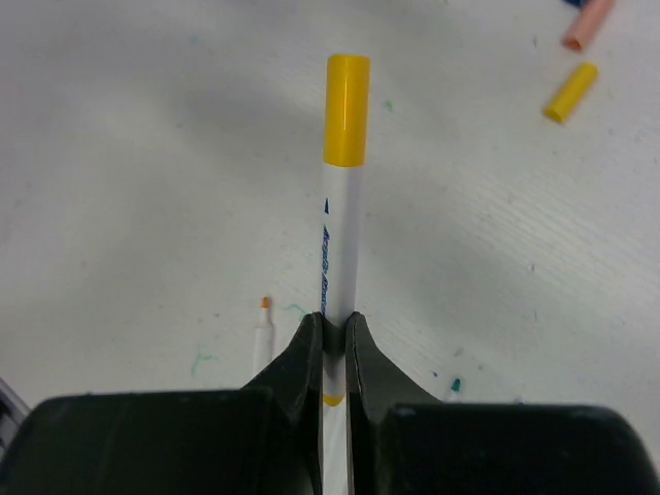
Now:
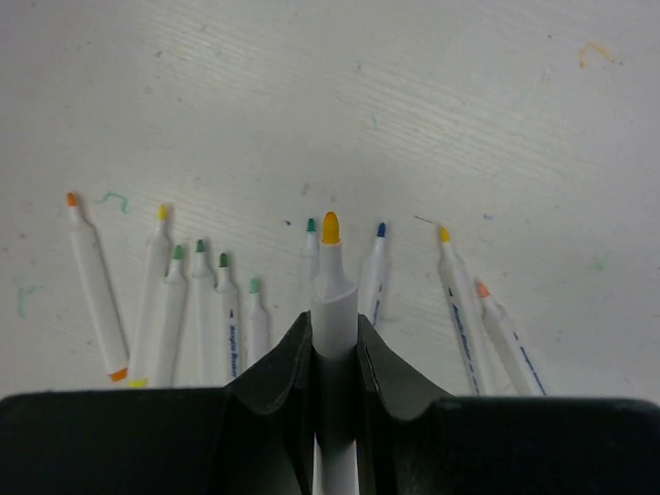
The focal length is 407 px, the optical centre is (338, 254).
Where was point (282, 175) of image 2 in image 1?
[441, 335]
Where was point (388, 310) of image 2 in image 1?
hidden
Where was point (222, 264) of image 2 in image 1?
hidden
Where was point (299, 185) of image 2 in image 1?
[454, 347]
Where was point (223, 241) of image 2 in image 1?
hidden
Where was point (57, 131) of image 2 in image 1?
[271, 248]
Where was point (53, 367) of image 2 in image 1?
hidden
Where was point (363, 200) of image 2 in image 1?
[507, 377]
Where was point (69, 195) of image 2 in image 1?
[264, 299]
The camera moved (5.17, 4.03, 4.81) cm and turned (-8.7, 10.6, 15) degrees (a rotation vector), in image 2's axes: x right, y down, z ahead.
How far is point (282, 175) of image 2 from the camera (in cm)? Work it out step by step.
Same point in image 1: (441, 335)
Lens distortion: small
With the camera's turn undone = (441, 335) rotated by (8.7, -10.6, -15) degrees = (372, 253)
Parallax in x = 372 − 282 = 90 px
Pixels from centre = 372 − 338 = 34 px
Depth = (focal length × move right − pixels from centre × move ahead) ÷ parallax = (407 × 5.17 − 34 × 4.81) ÷ 90 = (2104.19 − 163.54) ÷ 90 = 1940.65 ÷ 90 = 21.6 cm
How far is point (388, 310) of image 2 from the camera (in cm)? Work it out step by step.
Same point in image 1: hidden, so can't triangulate
Depth ≈ 22.3 cm
